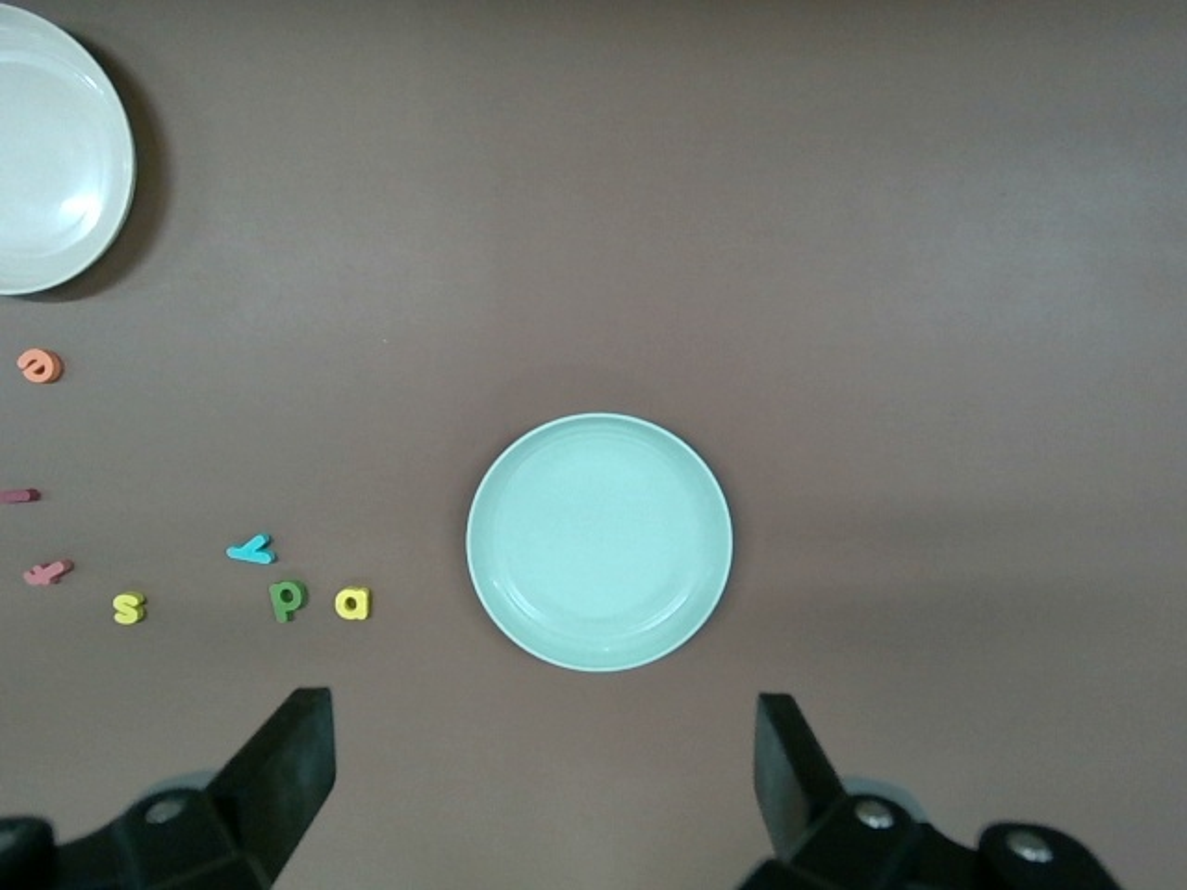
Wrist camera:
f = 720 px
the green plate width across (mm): 200
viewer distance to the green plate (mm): 557
